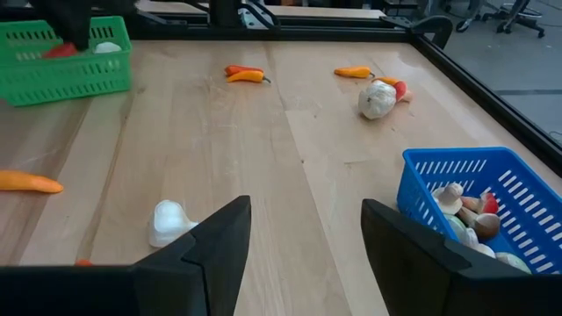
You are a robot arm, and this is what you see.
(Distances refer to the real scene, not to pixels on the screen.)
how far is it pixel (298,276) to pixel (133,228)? 14.1 centimeters.
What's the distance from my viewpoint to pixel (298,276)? 22.0 centimeters.
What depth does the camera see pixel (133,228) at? 23.5 centimeters.
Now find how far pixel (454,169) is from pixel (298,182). 14.9 centimeters.
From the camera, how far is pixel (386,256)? 8.6 centimeters.
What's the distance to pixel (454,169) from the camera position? 26.8 centimeters.
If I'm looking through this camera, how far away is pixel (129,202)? 25.2 centimeters.
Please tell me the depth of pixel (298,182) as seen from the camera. 28.8 centimeters.
